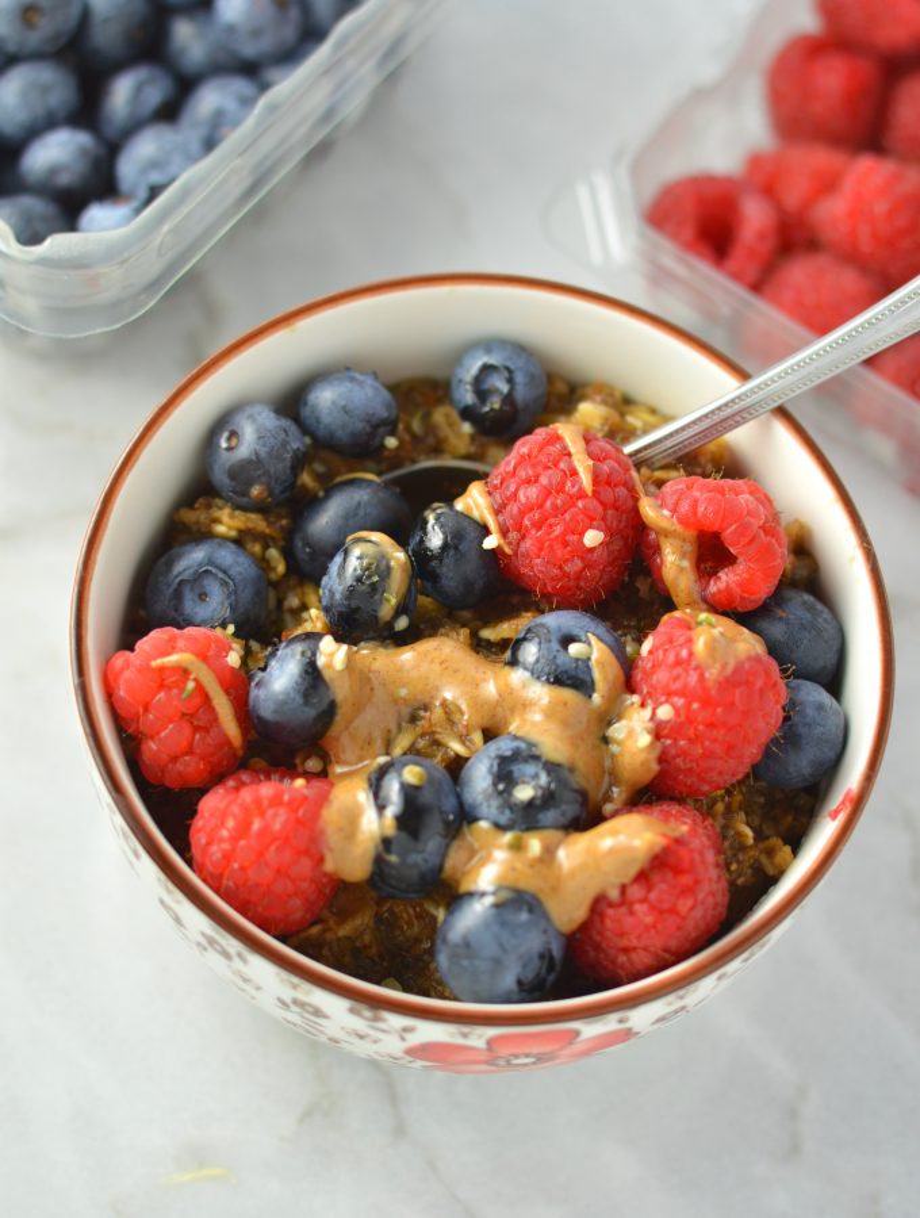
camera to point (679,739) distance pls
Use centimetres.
Approx. 30.5cm.

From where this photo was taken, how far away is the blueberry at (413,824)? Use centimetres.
Approx. 29.6cm.

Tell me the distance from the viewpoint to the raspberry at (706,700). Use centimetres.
Approx. 30.3cm.

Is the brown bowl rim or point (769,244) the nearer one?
The brown bowl rim.

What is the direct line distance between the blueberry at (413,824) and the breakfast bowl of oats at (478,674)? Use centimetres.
Approx. 2.9cm.

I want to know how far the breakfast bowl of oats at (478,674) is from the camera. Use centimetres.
Approx. 31.5cm.

